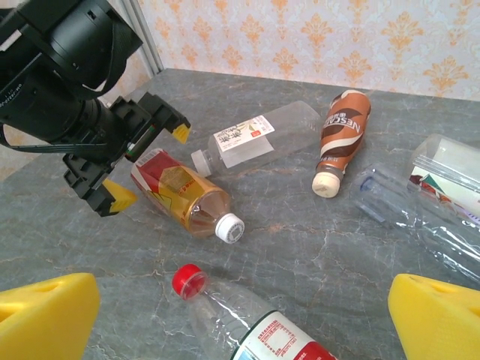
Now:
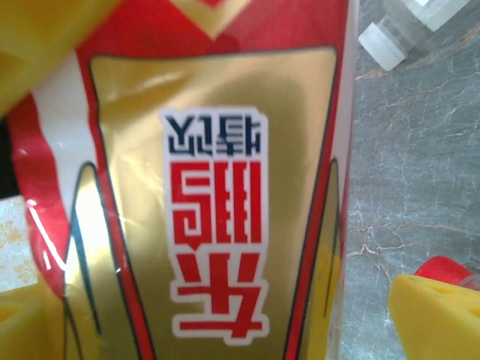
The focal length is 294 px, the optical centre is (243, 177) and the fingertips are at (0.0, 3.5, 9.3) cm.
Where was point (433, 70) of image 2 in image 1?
[222, 184]
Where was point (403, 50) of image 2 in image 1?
[211, 171]
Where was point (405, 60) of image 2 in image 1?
[211, 175]
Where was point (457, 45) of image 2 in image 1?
[235, 176]
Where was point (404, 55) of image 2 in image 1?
[211, 173]
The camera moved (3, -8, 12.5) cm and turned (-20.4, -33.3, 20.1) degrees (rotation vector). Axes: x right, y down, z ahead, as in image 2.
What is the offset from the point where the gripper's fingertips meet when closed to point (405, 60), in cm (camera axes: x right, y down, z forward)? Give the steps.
Same point in image 1: (211, 175)
Lens distortion: small
With the camera's turn undone = (211, 175) rotated by (20.4, 33.3, -20.1) degrees = (375, 37)
Disparity in x = 375 − 405 = -30 px
Pixels from centre = 375 − 243 = 132 px
Depth = (focal length × move right − pixels from centre × move ahead) / disparity = (294 × 3 − 132 × 12.5) / (-30) = (882 − 1650) / (-30) = -768 / (-30) = 25.6 cm
Right of the camera ≈ 14.3 cm
Down from the camera ≈ -10.3 cm
Offset = (right, down, depth) − fingertips = (14.3, -10.3, 25.6) − (0.0, 3.5, 9.3) = (14.3, -13.8, 16.3) cm
If I closed now, would that point be between the fingertips? no
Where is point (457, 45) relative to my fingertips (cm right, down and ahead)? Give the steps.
Same point in image 1: (235, 176)
Lens distortion: too large to triangulate
Depth by eye ≈ 22.2 cm
Right of the camera ≈ 16.4 cm
Down from the camera ≈ -10.1 cm
Offset = (right, down, depth) − fingertips = (16.4, -10.1, 22.2) − (0.0, 3.5, 9.3) = (16.4, -13.6, 12.9) cm
If I closed now, would that point be between the fingertips? no
